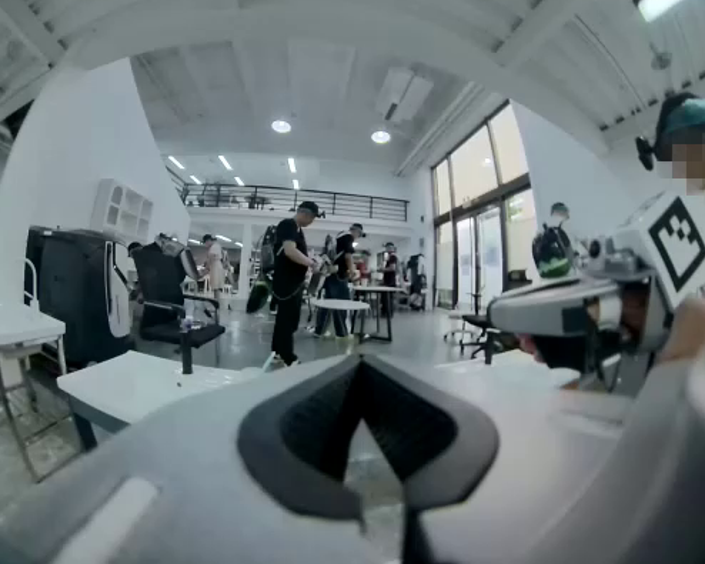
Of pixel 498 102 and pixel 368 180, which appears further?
pixel 368 180

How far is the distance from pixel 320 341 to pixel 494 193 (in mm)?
4236

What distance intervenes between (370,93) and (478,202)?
3.69m

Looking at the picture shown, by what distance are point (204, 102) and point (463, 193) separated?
7.43 metres

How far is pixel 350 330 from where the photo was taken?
333.5cm

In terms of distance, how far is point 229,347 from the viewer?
2229mm

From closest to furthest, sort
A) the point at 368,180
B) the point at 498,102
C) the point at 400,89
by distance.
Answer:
1. the point at 498,102
2. the point at 400,89
3. the point at 368,180

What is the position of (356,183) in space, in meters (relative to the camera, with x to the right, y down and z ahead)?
(0.119, -3.084, 6.280)

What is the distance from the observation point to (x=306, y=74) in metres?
3.53

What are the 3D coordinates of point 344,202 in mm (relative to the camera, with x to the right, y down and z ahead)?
(-232, -2382, 6106)

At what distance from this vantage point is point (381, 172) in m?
6.39

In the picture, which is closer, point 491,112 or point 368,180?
point 491,112

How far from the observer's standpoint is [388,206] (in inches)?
247.55

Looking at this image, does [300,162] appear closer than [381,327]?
No

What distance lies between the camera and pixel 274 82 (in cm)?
366.5

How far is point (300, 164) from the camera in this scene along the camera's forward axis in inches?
260.29

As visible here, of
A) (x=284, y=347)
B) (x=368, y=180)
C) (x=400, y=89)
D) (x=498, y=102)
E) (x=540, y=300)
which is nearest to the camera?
(x=540, y=300)

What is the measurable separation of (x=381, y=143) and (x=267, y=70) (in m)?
3.82

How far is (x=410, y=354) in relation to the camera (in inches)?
98.59

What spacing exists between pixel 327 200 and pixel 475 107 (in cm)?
454.0

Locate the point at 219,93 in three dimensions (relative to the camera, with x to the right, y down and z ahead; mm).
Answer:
(-3550, -4805, 3776)

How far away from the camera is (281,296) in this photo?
6.098 ft

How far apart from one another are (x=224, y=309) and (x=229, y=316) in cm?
60.9
